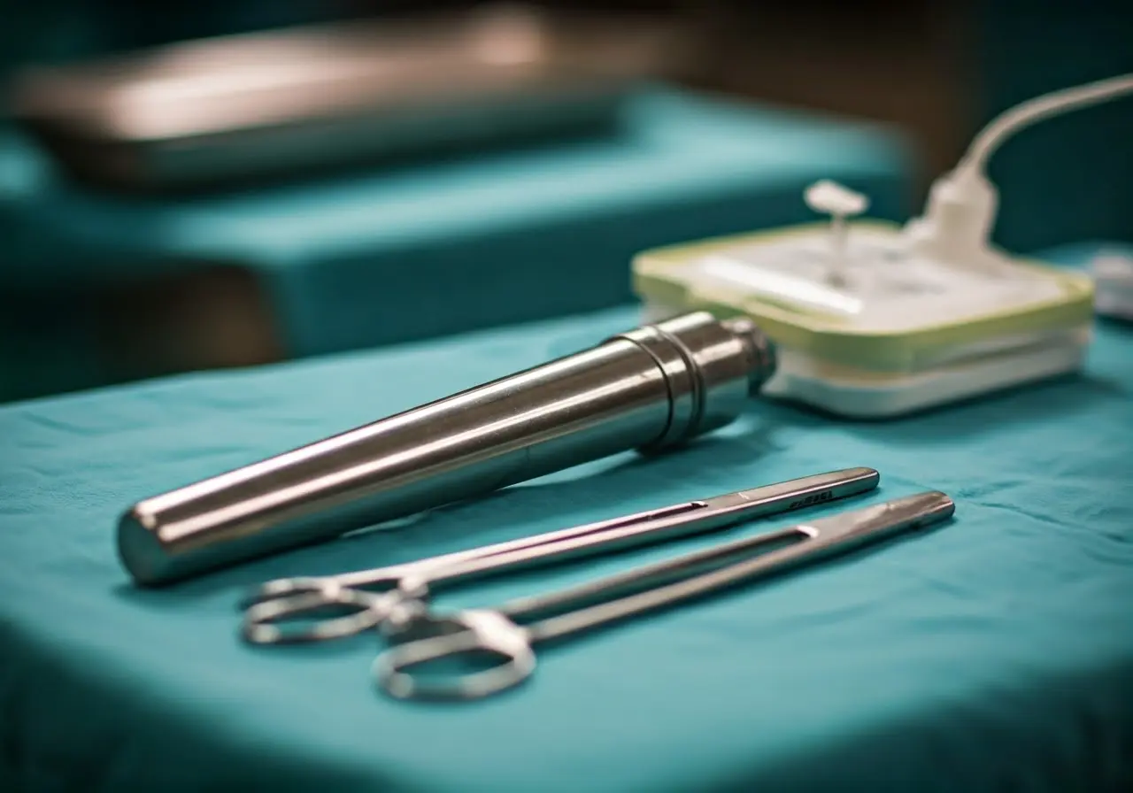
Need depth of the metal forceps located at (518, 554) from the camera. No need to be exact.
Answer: 52cm.
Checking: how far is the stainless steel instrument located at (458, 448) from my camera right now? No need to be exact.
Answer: 56cm.
